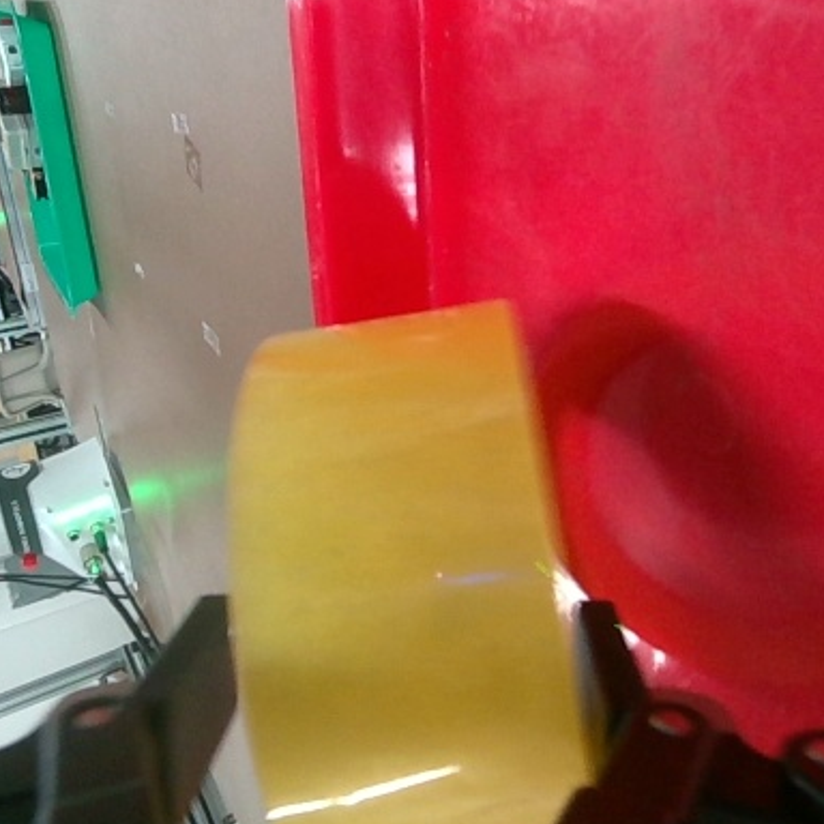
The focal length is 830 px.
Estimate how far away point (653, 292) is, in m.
0.17
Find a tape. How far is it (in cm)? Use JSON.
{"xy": [395, 526], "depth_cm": 13.0}
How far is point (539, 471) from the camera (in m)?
0.13
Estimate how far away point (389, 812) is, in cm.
12.2
